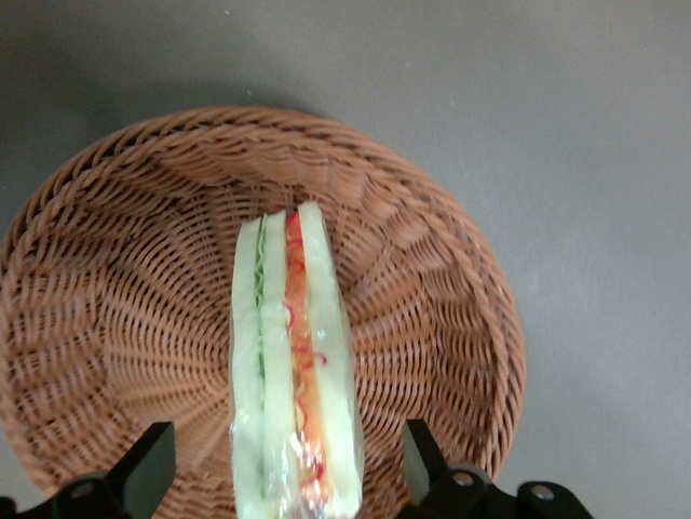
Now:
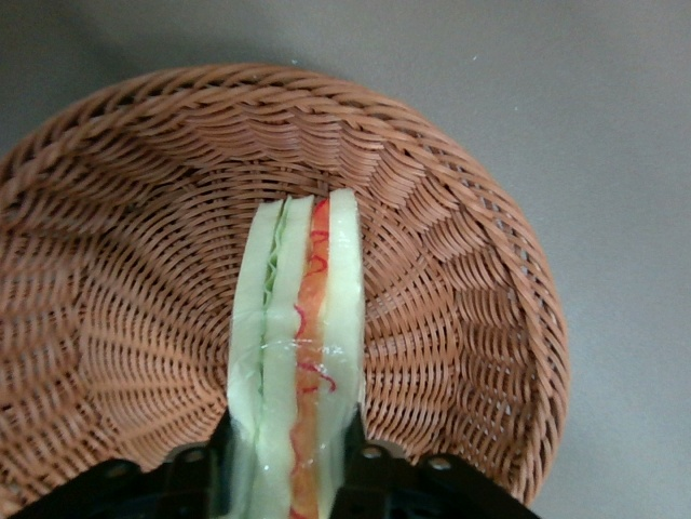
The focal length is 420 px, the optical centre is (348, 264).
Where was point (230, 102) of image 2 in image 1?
[193, 142]
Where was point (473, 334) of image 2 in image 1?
[441, 310]
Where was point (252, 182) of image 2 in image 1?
[227, 203]
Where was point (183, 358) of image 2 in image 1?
[192, 363]
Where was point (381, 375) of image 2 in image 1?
[365, 357]
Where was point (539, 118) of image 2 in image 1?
[474, 109]
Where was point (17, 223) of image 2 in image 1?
[36, 266]
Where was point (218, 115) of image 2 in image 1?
[185, 153]
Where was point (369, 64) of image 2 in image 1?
[315, 84]
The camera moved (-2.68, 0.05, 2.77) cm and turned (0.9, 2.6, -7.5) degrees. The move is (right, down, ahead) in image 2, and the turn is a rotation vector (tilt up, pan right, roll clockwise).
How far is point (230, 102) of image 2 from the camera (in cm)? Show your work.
In image 1: (193, 142)
Lens distortion: small
With the camera's turn undone = (193, 142) rotated by (-0.9, -2.6, 7.5) degrees = (189, 126)
Shift in x = 189 - 230 = -41 px
Pixels from centre = 189 - 348 = -159 px
Depth = (focal length × move right - pixels from centre × move ahead) / shift = (420 × (-2.68) - (-159) × 2.77) / (-41) = (-1125.6 - (-440.43)) / (-41) = -685.17 / (-41) = 16.7 cm
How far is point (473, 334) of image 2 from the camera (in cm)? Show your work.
In image 1: (441, 310)
Lens distortion: small
With the camera's turn undone = (441, 310) rotated by (-0.9, -2.6, 7.5) degrees = (414, 327)
Shift in x = 414 - 473 = -59 px
Pixels from centre = 414 - 348 = 66 px
Depth = (focal length × move right - pixels from centre × move ahead) / shift = (420 × (-2.68) - 66 × 2.77) / (-59) = (-1125.6 - 182.82) / (-59) = -1308.42 / (-59) = 22.2 cm
